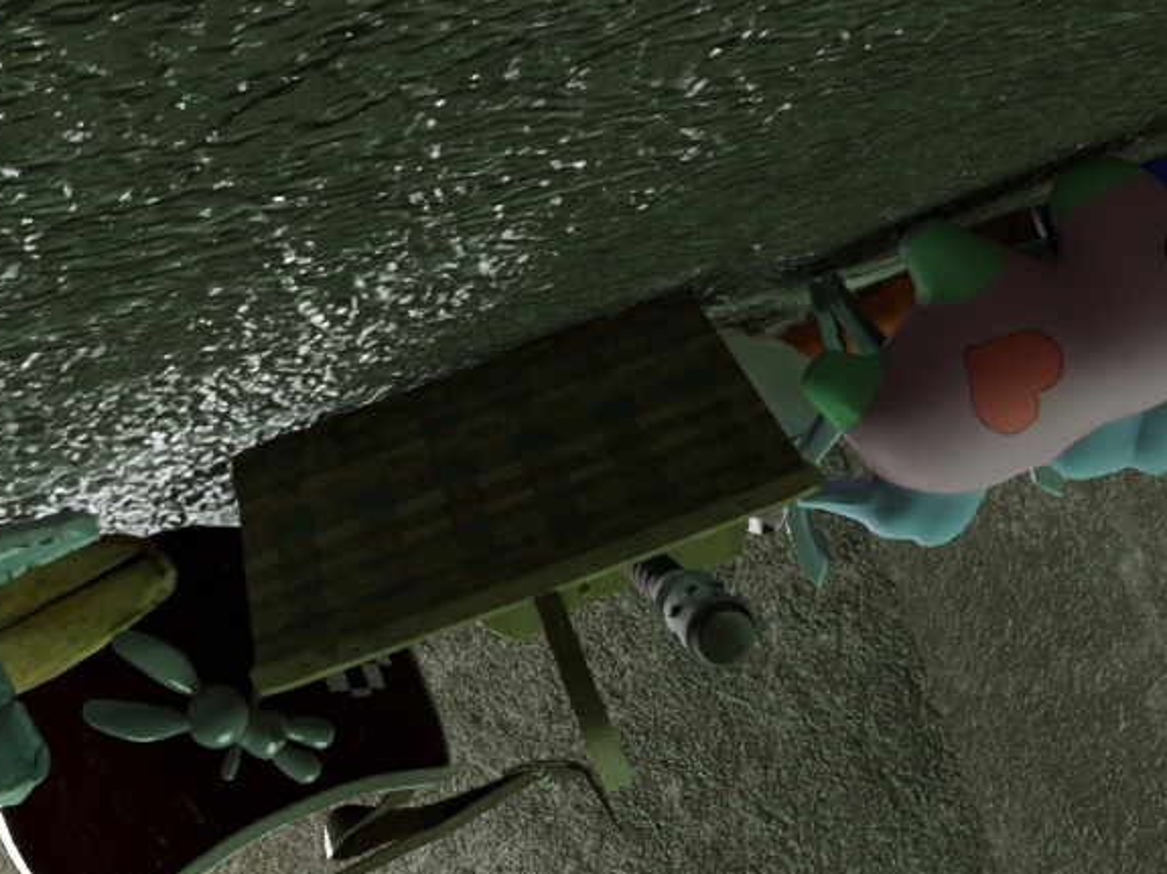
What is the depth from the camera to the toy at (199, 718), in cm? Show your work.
Edges: (112, 647), (330, 747)
Real size across the view ≈ 10.7 cm
Size in pixels = √((330 − 112)² + (747 − 647)²) = 240 px
Focal length ≈ 1860 px
Distance from the camera = focal length × real size / size in pixels = 1860 × 10.7 / 240 = 82.9 cm
